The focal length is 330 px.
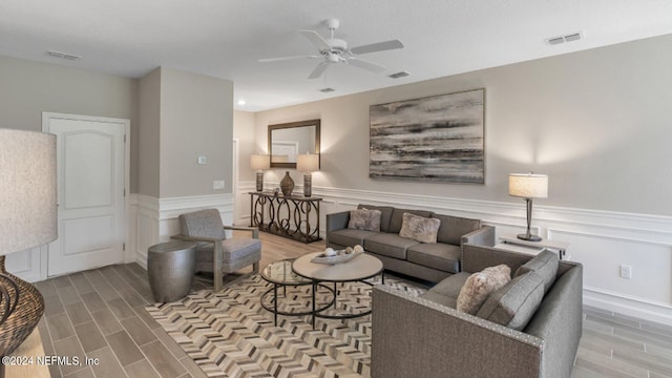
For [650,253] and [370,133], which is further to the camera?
[370,133]

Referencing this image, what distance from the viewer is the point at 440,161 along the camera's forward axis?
4.50 meters

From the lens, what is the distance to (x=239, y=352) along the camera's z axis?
2.51 meters

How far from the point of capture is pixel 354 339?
8.87ft

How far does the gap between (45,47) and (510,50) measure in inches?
193

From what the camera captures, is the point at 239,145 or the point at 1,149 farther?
the point at 239,145

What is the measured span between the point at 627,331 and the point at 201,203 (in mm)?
4845

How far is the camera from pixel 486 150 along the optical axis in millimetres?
4137

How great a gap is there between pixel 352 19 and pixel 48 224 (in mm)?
2503

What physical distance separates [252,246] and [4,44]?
3.30 metres

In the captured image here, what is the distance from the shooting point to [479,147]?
13.7ft

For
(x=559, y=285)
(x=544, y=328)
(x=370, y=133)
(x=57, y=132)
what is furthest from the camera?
(x=370, y=133)

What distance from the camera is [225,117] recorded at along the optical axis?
469 centimetres

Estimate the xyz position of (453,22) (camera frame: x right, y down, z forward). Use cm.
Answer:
(99, -141, 276)

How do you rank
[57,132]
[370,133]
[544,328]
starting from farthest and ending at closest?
[370,133]
[57,132]
[544,328]

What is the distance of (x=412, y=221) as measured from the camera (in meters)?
4.31

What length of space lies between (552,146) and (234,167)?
5950 millimetres

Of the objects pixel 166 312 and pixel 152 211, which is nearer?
pixel 166 312

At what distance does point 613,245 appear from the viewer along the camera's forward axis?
129 inches

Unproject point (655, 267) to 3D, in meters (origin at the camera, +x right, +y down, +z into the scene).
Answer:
(3.01, 0.74, 3.07)

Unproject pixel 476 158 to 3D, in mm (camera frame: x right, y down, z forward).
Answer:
(1802, -398, 4188)

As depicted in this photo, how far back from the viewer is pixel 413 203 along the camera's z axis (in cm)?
484

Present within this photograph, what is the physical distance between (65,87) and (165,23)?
2293 millimetres
